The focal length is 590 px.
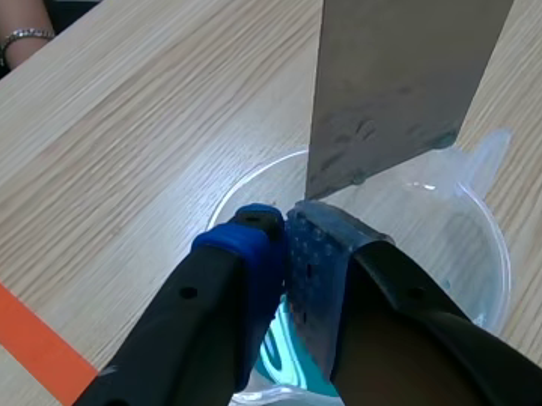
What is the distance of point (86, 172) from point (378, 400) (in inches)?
10.78

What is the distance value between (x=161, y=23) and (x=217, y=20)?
3.8 centimetres

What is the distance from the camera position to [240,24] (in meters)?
0.387

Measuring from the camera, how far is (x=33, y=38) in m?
0.567

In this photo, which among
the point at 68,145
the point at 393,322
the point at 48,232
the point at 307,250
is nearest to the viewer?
the point at 393,322

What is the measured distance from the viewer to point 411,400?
0.248 feet

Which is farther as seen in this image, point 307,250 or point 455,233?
point 455,233

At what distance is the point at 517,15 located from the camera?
37.2cm

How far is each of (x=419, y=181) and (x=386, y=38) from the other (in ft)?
0.287

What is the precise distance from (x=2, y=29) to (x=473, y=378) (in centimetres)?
60.3

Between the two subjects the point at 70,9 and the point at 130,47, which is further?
the point at 70,9

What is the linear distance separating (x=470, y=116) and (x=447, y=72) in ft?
0.586

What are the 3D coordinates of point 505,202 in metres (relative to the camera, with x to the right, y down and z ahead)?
(0.114, 0.000, 0.296)

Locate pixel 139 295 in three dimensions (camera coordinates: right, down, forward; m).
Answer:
(-0.063, 0.044, 0.280)

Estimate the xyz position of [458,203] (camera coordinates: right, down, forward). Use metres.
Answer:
(0.063, 0.000, 0.203)

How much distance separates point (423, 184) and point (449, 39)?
7.4 centimetres

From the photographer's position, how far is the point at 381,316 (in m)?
0.077

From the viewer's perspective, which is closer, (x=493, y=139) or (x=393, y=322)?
(x=393, y=322)

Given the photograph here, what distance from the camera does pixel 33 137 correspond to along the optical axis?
1.129ft

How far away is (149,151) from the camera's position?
0.331 metres

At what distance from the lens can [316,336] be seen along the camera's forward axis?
96 millimetres

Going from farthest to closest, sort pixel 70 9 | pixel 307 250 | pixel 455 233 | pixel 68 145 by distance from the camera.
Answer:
pixel 70 9 → pixel 68 145 → pixel 455 233 → pixel 307 250

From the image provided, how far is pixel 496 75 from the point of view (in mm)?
345
